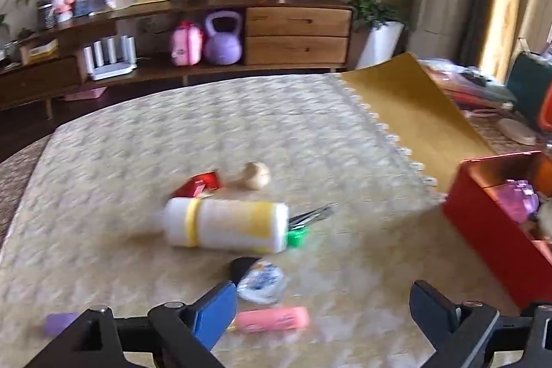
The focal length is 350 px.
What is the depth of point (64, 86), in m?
1.258
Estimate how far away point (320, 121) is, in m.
0.510
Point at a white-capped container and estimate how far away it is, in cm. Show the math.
Position in the image: (241, 226)
Opposite edges: (222, 249), (226, 200)
Size in the image = √((226 - 222)² + (249 - 200)²) = 49 px
Real size ≈ 4.3 cm
Distance = focal length · real size / size in the image = 350 · 4.3 / 49 = 30.7 cm
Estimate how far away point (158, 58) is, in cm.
151.8
